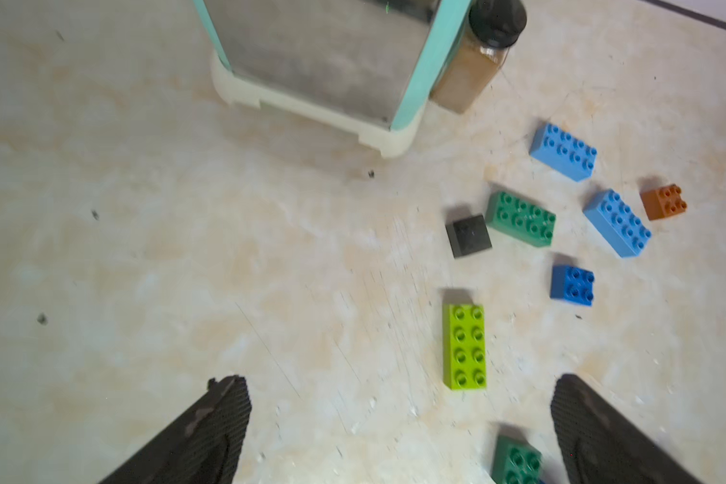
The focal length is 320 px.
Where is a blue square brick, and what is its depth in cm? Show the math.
Position in the image: (573, 281)
Edge pixels: (569, 301), (576, 267)
Apparent size = √((576 - 569)² + (301 - 267)²) = 35 px
True size ≈ 3.2 cm
Depth = focal length × true size / apparent size = 320 × 3.2 / 35 = 29.3 cm
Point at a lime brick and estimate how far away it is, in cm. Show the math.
Position in the image: (464, 317)
Edge pixels: (444, 347), (485, 346)
Apparent size = √((485 - 444)² + (347 - 346)²) = 41 px
True size ≈ 3.6 cm
Depth = focal length × true size / apparent size = 320 × 3.6 / 41 = 28.1 cm
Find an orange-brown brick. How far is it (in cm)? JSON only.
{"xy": [663, 203], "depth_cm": 35.5}
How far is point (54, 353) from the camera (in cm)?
22.3
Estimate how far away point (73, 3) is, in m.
0.269
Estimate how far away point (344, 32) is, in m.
0.190
